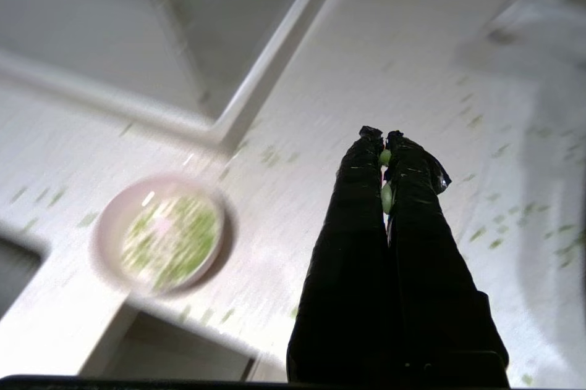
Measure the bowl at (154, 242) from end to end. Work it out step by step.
Physical span ≈ 13.2 cm
Edge pixels: (132, 289), (186, 178)
Span in pixels = √((186 − 132)² + (289 − 178)²) = 123 px
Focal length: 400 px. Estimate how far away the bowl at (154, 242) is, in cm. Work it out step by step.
Distance = focal length × physical span ÷ span in pixels = 400 × 13.2 ÷ 123 = 42.9 cm
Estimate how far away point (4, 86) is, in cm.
52.1
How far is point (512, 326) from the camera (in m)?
0.373
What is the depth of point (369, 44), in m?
0.583
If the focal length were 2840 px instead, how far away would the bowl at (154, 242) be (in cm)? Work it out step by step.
Distance = focal length × physical span ÷ span in pixels = 2840 × 13.2 ÷ 123 = 304.8 cm
